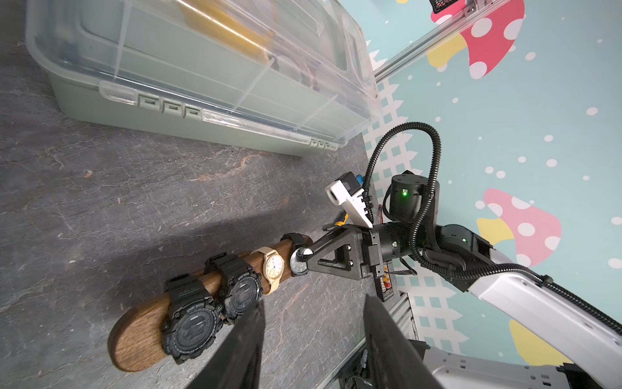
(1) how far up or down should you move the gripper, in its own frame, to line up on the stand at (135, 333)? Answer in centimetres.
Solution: The gripper's vertical error to the stand at (135, 333), expressed in its own frame, is 10 cm down.
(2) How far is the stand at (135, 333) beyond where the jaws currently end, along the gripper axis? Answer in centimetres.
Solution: I'd say 5 cm.
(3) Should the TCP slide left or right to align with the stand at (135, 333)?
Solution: Looks like left.
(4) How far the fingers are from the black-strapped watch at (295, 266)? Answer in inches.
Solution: Approximately 9 in.
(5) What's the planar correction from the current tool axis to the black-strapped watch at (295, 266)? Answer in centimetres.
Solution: Go 3 cm to the left and 15 cm down.
